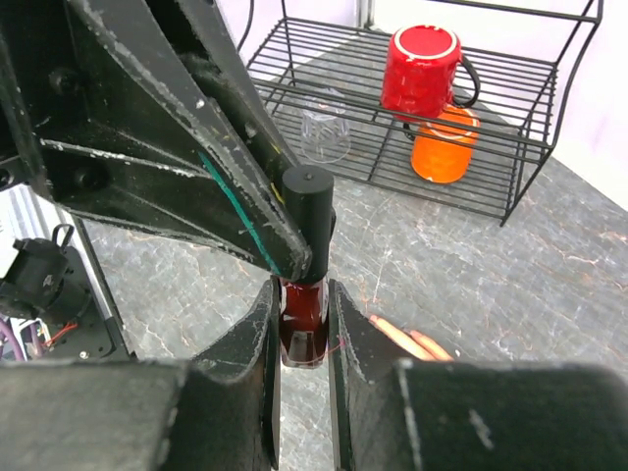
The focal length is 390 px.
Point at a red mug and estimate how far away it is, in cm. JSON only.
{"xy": [426, 56], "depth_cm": 42.9}
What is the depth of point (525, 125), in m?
0.637
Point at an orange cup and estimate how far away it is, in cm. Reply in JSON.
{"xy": [442, 161], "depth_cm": 56.6}
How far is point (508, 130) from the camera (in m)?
0.660
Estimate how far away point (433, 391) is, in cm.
3.3
